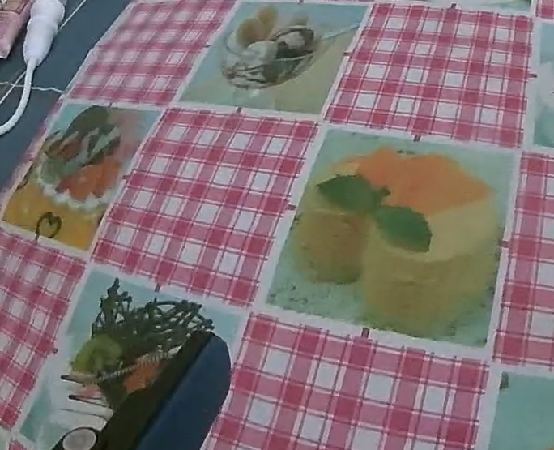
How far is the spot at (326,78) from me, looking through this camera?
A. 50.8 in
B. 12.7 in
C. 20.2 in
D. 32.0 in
B
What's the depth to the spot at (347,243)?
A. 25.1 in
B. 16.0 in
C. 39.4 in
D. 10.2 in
D
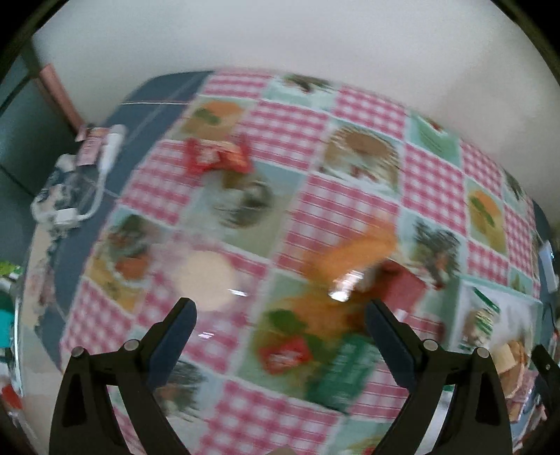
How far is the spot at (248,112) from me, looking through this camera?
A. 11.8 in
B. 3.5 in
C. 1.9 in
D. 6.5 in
A
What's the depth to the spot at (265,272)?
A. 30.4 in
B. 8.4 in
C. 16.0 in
B
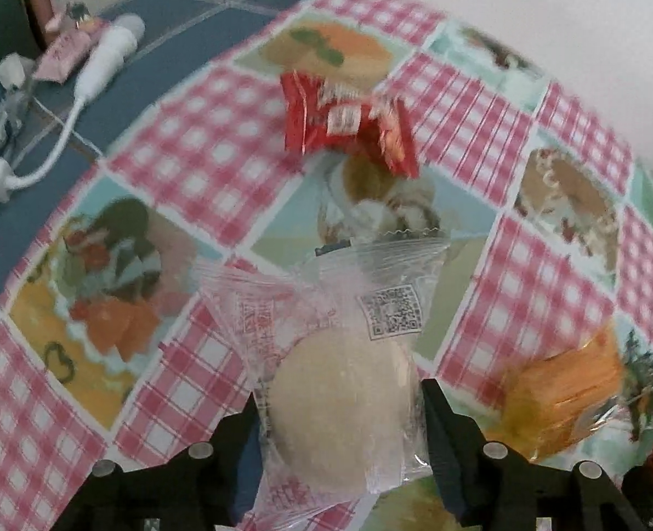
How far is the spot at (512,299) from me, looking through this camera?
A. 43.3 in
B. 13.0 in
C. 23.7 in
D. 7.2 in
D
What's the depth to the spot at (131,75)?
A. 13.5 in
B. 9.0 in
B
